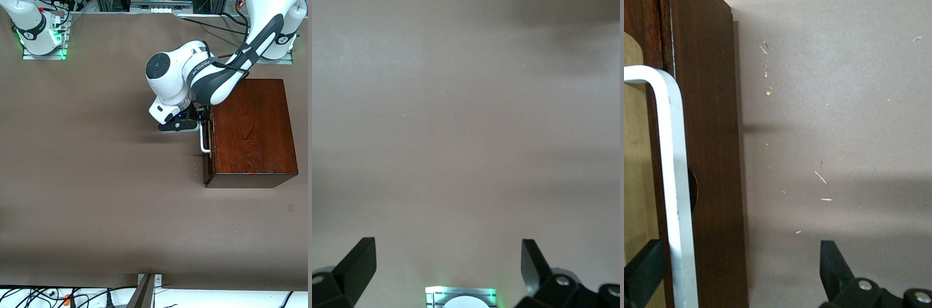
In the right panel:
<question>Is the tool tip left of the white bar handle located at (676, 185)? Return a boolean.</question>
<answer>false</answer>
